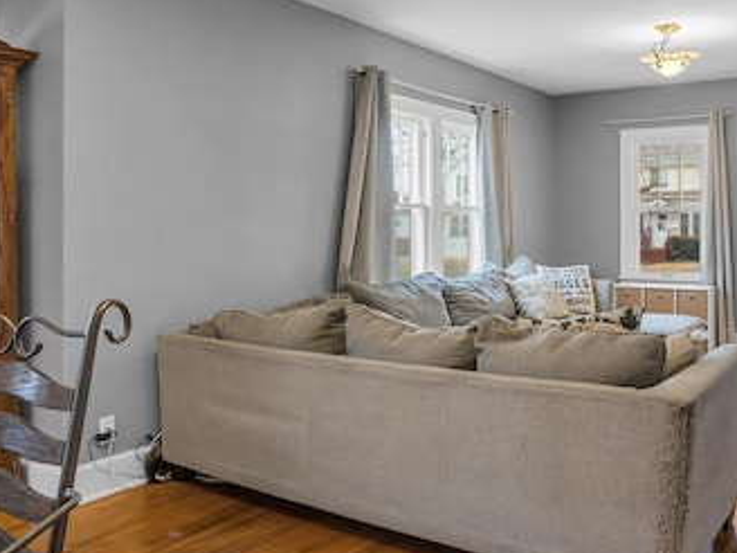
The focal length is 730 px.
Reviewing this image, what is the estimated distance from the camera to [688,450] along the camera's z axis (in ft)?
6.56

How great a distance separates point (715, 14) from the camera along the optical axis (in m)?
4.02

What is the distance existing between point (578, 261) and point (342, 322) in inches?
175

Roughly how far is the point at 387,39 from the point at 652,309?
323cm

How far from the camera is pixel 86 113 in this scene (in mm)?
3250

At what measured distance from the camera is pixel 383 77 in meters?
4.56

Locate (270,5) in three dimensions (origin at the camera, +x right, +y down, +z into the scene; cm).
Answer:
(-52, -147, 400)

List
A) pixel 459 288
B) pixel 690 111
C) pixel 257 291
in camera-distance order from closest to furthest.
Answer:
1. pixel 257 291
2. pixel 459 288
3. pixel 690 111

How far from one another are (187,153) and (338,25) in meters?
1.39

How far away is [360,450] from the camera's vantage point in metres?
2.74

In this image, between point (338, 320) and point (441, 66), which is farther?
point (441, 66)

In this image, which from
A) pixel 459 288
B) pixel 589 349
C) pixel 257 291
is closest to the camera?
pixel 589 349

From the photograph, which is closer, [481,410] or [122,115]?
[481,410]

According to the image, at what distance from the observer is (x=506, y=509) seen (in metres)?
2.35

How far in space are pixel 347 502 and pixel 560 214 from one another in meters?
4.89

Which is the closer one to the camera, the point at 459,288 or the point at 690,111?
the point at 459,288

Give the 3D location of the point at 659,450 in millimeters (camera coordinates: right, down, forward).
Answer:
(829, 497, 2008)

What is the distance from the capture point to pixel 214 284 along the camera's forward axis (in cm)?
380

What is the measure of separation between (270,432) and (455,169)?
3192 millimetres

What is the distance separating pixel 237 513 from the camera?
10.4 ft

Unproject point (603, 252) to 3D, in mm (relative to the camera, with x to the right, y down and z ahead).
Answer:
(2275, -223, 6785)

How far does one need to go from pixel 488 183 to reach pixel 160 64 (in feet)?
9.68

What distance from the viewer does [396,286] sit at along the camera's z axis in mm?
4359
